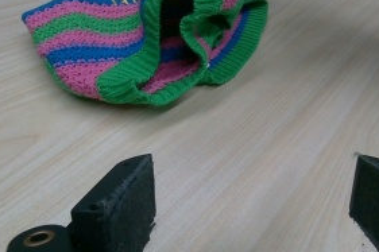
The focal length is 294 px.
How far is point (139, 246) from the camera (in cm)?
8.5
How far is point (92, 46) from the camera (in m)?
0.187
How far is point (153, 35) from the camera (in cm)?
18.2
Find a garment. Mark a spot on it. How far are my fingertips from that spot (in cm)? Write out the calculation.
Where the fingertips would meet: at (252, 174), depth ≈ 11.4 cm
Garment: at (145, 47), depth ≈ 19.5 cm
Forward = object depth - fingertip depth = 19.5 - 11.4 = 8.1 cm
Right of the fingertips ≈ -6.5 cm
Down from the fingertips ≈ -7.9 cm
Straight-line distance = sqrt(forward^2 + right^2 + down^2) = sqrt(8.1^2 + (-6.5)^2 + (-7.9)^2) = 13.0 cm
